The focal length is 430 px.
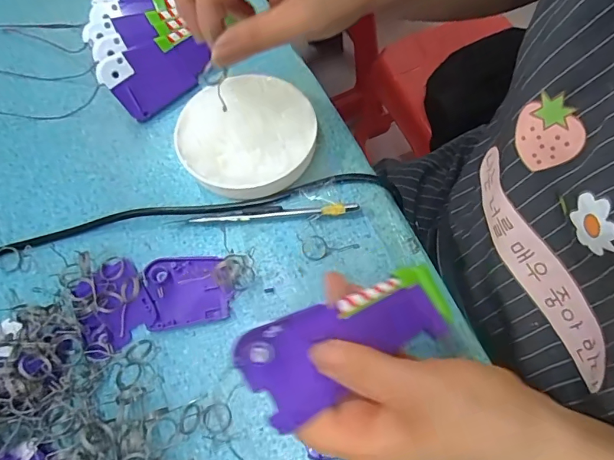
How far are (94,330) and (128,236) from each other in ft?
0.240

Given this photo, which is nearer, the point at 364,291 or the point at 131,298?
the point at 364,291

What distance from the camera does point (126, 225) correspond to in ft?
1.118

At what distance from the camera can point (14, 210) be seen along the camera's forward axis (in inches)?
13.84

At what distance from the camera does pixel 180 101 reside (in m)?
0.382

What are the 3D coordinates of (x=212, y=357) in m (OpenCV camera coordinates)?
(-0.064, 0.086, 0.296)

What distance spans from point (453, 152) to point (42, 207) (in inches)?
16.09

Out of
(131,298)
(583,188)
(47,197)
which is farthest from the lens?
(47,197)

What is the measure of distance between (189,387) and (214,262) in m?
0.086

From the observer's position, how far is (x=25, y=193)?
0.358 m

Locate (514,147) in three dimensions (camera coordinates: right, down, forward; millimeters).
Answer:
(128, -51, 260)

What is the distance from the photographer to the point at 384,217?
1.077 ft

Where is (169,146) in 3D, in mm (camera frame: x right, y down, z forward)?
(-113, -69, 364)

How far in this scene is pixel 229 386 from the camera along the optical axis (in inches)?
11.31

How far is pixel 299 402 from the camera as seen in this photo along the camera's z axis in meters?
0.216

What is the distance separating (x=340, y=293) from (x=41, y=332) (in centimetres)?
20.3

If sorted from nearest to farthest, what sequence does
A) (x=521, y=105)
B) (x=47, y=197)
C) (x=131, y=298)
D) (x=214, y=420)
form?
(x=521, y=105) < (x=214, y=420) < (x=131, y=298) < (x=47, y=197)

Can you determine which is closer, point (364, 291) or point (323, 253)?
point (364, 291)

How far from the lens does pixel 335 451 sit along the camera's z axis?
0.203 metres

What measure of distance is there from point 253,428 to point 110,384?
3.90 inches

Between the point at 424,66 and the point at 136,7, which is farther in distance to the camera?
the point at 424,66

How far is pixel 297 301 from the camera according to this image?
0.307 m

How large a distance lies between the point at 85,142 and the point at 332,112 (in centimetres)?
21.0
